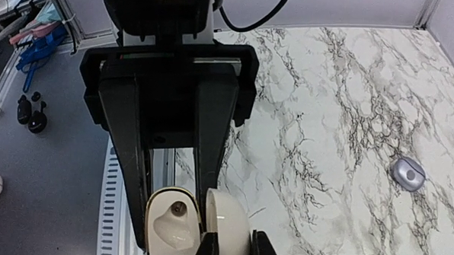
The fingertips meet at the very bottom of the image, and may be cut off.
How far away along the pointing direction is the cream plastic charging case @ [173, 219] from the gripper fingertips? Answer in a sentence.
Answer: That'd be 0.6 cm.
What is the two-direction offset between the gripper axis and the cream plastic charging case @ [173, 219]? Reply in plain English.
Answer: 2.5 cm to the left and 0.7 cm up in the gripper frame.
